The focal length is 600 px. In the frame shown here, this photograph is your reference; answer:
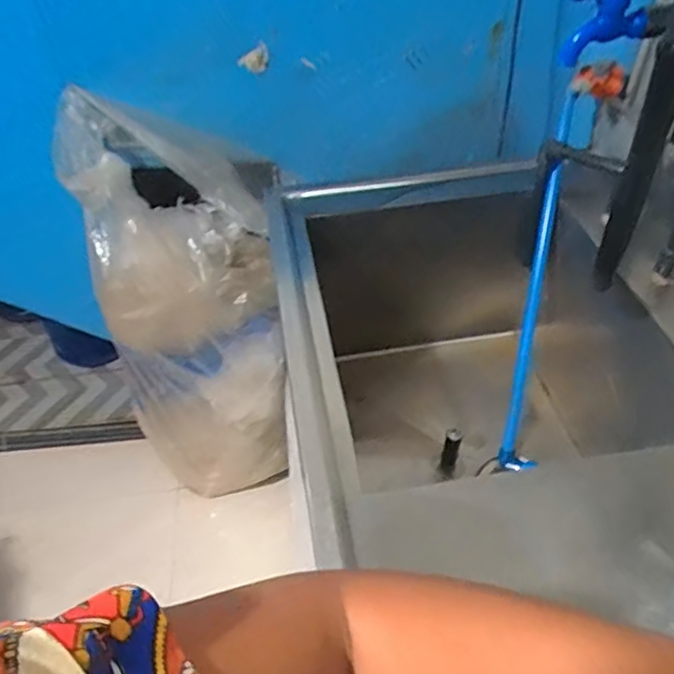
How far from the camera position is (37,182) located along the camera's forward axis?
3.313 feet

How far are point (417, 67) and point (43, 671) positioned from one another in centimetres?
108.9

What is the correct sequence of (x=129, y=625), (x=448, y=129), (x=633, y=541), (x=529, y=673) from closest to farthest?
(x=129, y=625), (x=529, y=673), (x=633, y=541), (x=448, y=129)

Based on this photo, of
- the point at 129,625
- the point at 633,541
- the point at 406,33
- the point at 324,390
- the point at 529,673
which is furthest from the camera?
the point at 406,33

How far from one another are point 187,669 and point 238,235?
0.935 metres

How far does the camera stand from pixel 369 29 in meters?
1.015

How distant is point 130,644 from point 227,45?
2.946ft

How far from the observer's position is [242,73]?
3.312 feet

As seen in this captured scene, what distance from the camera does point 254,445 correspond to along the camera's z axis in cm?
130.8

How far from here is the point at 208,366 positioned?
113.2 cm

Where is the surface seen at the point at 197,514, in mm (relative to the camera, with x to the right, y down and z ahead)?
(-343, 435, 1472)

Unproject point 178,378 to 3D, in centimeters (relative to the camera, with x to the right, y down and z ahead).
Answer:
(-30.9, 8.2, 117.1)

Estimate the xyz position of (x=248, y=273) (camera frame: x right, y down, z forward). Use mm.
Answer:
(-153, -110, 1035)

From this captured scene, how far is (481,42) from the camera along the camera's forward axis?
1.067 metres

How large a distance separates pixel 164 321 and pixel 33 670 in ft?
2.821

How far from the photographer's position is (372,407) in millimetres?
1089

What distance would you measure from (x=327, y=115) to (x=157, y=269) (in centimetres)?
46.5

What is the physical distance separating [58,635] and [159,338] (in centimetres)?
87.9

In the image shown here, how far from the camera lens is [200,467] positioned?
1.377 meters

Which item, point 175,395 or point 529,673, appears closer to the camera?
point 529,673

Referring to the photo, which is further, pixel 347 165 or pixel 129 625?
pixel 347 165

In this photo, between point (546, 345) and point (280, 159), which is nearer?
point (546, 345)

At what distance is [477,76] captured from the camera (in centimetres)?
108.5
